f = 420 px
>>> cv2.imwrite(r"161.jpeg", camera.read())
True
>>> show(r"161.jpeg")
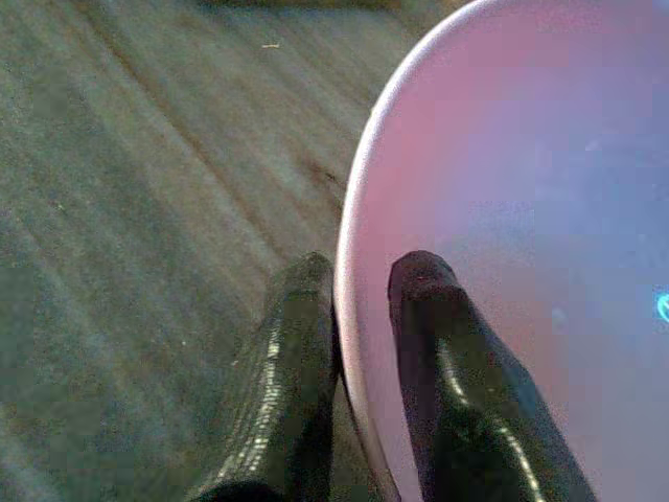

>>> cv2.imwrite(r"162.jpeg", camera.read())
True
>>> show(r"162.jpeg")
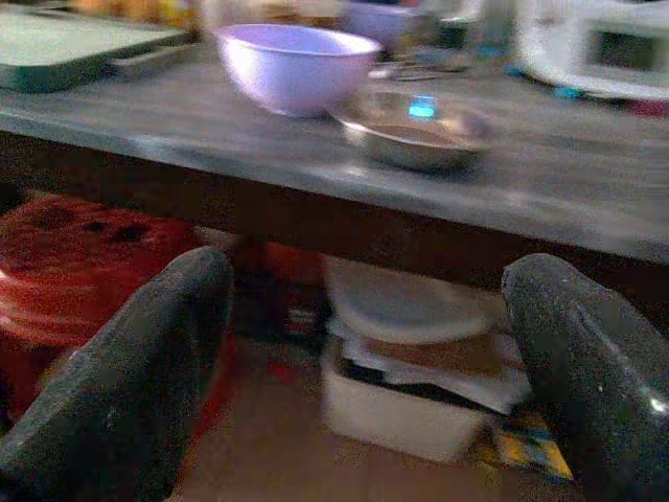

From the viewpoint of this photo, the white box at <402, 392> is 0.709 m away.
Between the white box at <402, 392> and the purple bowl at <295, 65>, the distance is 0.562 m.
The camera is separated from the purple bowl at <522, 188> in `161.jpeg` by 0.130 m.
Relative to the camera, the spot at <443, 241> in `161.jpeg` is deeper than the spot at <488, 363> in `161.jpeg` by 0.060 m.
